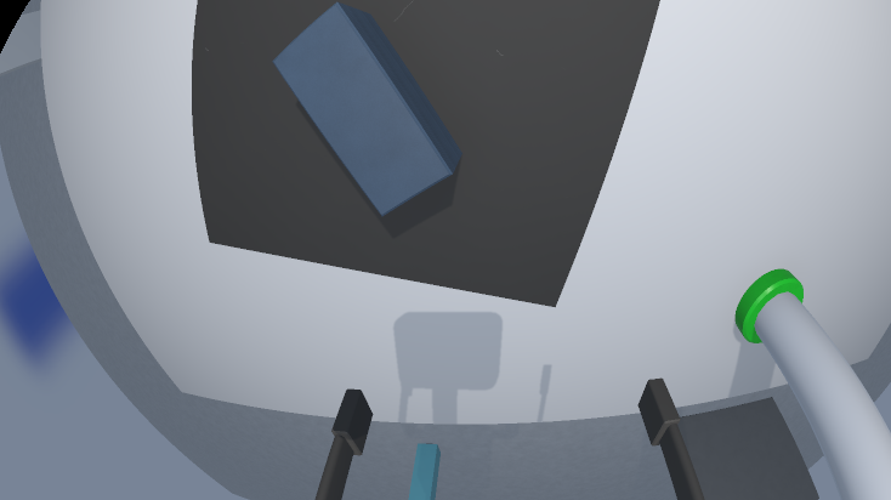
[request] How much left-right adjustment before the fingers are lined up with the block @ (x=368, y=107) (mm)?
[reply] left: 70 millimeters
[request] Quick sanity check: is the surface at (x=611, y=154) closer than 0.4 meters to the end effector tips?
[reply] yes
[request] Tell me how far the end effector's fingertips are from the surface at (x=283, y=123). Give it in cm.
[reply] ~24.9 centimeters
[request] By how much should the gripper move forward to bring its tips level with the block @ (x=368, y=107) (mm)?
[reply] ~112 millimeters
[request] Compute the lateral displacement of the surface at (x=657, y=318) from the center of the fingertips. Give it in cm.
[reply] right: 15.7 centimeters
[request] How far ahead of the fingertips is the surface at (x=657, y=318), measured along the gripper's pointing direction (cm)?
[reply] ~17.0 centimeters
